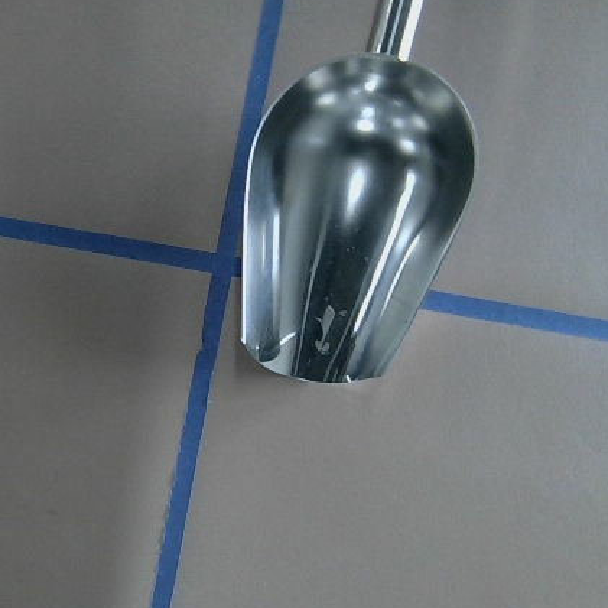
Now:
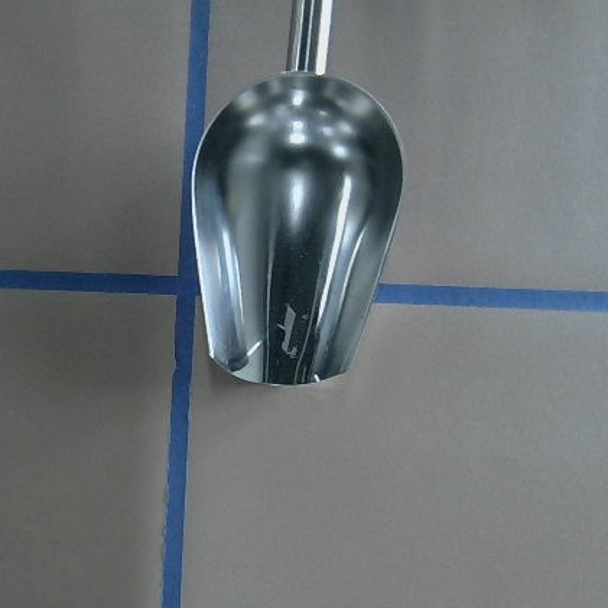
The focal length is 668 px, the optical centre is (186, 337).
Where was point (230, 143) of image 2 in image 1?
[294, 121]
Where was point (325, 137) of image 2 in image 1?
[394, 129]
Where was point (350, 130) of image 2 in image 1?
[422, 124]
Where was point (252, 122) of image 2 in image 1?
[321, 101]
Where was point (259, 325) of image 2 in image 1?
[295, 316]
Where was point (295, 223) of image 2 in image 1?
[349, 214]
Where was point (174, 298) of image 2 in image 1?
[208, 275]
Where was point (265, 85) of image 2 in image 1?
[341, 64]
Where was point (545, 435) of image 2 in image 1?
[570, 467]
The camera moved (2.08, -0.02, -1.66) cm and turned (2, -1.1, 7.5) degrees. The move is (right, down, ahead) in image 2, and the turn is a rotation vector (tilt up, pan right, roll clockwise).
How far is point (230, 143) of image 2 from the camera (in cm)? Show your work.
Same point in image 1: (294, 121)
Lens distortion: small
Without the rotation = (294, 121) rotated by (-2, 1.1, -7.5) degrees = (278, 133)
Disparity in x = 278 - 230 = 48 px
Pixels from centre = 278 - 186 = 92 px
Depth = (focal length * move right - pixels from centre * move ahead) / disparity = (668 * 2.08 - 92 * (-1.66)) / 48 = (1389.44 - (-152.72)) / 48 = 1542.16 / 48 = 32.1 cm
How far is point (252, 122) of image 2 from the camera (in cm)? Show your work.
Same point in image 1: (321, 101)
Lens distortion: small
Without the rotation = (321, 101) rotated by (-2, 1.1, -7.5) degrees = (302, 110)
Disparity in x = 302 - 252 = 50 px
Pixels from centre = 302 - 186 = 116 px
Depth = (focal length * move right - pixels from centre * move ahead) / disparity = (668 * 2.08 - 116 * (-1.66)) / 50 = (1389.44 - (-192.56)) / 50 = 1582 / 50 = 31.6 cm
